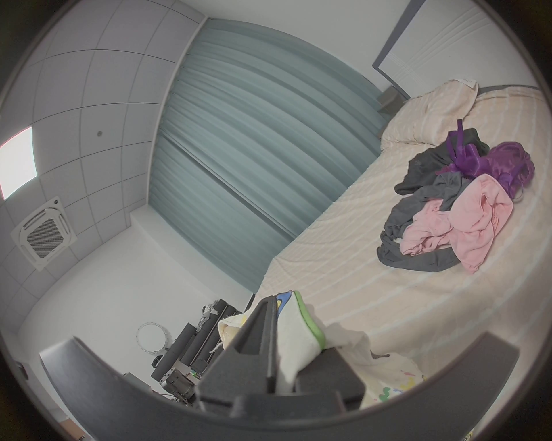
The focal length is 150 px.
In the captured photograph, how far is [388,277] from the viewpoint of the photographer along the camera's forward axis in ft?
1.08

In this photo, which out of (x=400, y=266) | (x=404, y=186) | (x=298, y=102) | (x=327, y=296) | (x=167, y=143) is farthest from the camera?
(x=167, y=143)

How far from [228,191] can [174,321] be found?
2282mm

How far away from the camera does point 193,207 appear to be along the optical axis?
2118 millimetres

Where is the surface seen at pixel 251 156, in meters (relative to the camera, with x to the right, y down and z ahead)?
(-0.248, -0.693, 1.504)

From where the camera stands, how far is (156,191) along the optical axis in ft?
7.51

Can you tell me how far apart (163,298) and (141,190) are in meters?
2.00

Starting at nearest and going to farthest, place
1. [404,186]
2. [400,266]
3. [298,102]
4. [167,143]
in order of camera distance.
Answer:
[400,266], [404,186], [298,102], [167,143]

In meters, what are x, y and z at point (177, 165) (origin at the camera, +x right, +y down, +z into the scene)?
(-1.422, -0.805, 1.859)

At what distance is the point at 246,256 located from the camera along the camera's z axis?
2213 millimetres

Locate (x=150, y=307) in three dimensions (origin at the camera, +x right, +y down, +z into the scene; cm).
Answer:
(-204.7, 141.7, 177.3)

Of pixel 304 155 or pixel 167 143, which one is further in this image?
pixel 167 143

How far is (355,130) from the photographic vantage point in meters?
1.13

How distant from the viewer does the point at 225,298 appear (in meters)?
2.33

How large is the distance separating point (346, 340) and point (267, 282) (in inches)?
39.89

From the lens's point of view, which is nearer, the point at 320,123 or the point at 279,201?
the point at 320,123

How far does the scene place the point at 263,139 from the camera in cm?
139.1

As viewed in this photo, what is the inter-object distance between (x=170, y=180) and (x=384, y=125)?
287.9cm

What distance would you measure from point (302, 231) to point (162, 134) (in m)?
2.45

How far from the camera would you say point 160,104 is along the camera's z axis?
4.681 feet

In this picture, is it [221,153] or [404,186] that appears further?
[221,153]

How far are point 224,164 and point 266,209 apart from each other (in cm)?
73.3

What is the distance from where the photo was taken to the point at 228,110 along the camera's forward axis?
133.8 centimetres
